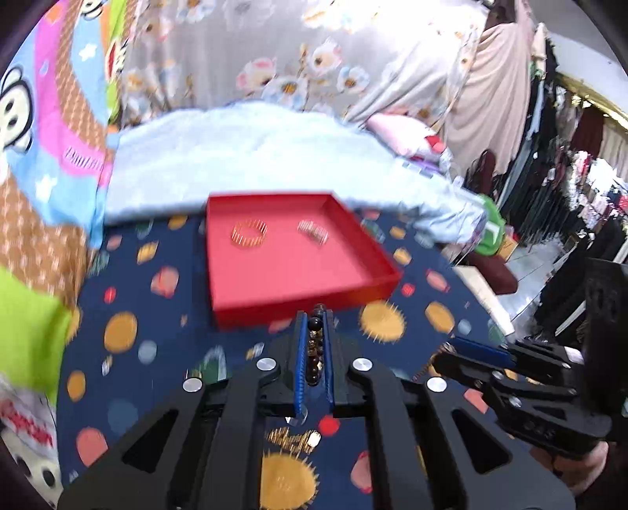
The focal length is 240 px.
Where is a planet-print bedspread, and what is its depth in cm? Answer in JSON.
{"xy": [145, 326], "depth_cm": 22.4}
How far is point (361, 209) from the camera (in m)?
0.532
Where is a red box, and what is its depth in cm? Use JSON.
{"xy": [262, 284], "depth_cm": 31.6}
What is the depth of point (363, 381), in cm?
7.1
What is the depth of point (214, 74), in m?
0.774
